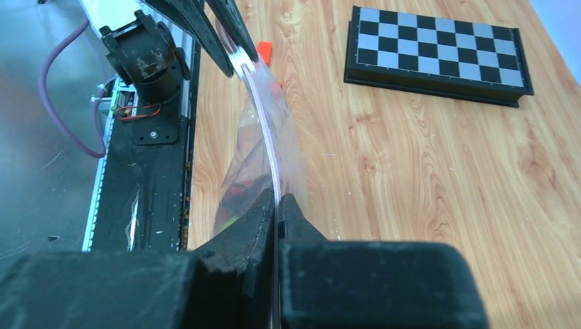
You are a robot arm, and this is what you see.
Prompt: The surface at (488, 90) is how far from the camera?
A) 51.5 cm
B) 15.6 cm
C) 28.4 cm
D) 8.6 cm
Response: A) 51.5 cm

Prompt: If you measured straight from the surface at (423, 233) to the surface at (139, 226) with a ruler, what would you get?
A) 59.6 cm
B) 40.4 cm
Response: B) 40.4 cm

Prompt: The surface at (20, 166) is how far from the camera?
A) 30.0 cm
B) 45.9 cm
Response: B) 45.9 cm

